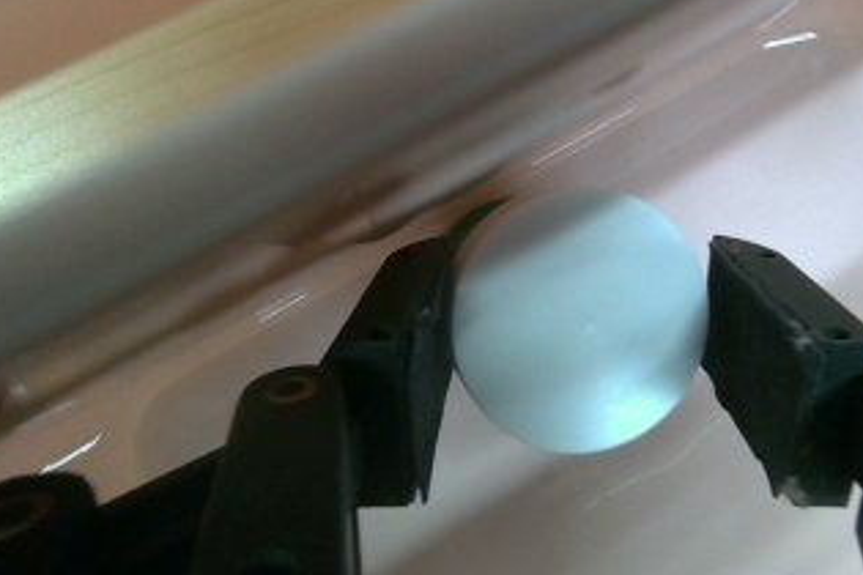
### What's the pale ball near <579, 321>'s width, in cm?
3.2

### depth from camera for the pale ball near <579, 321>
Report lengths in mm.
72

